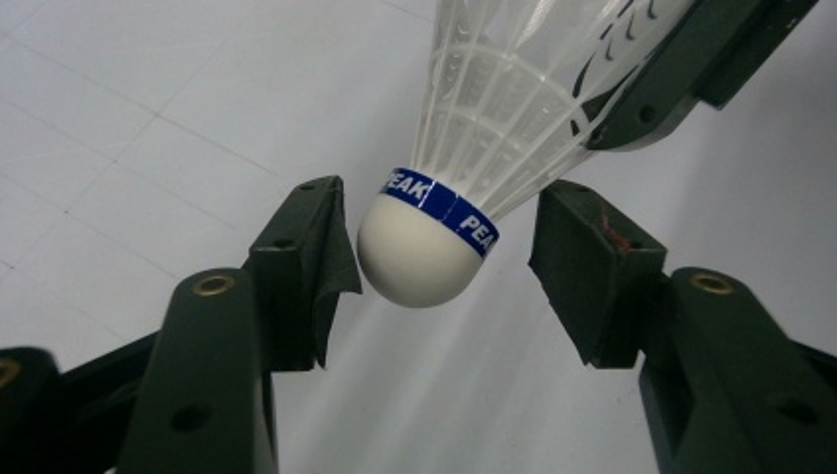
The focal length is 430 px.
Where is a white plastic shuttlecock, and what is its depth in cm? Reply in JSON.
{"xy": [535, 60], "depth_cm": 7.0}
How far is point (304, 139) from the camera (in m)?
0.201
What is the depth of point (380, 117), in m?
0.206
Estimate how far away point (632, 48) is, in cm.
6.7
